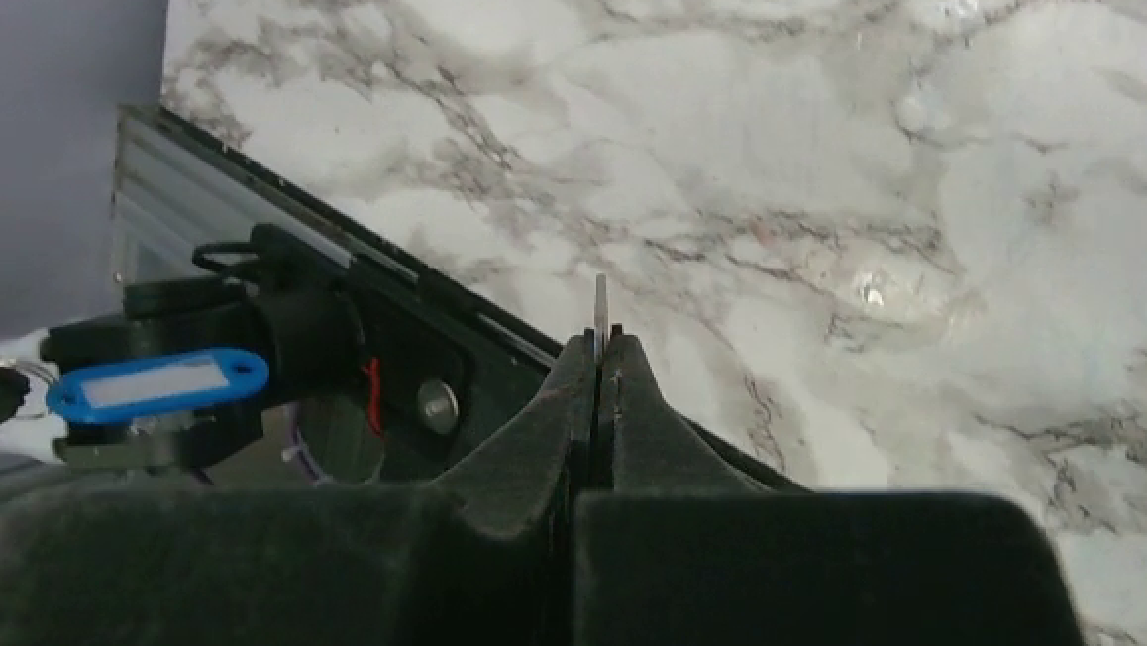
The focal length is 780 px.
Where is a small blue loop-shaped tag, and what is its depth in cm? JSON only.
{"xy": [107, 395], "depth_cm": 33.0}
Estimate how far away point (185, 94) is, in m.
0.542
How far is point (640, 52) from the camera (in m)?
0.337
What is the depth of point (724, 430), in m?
0.336
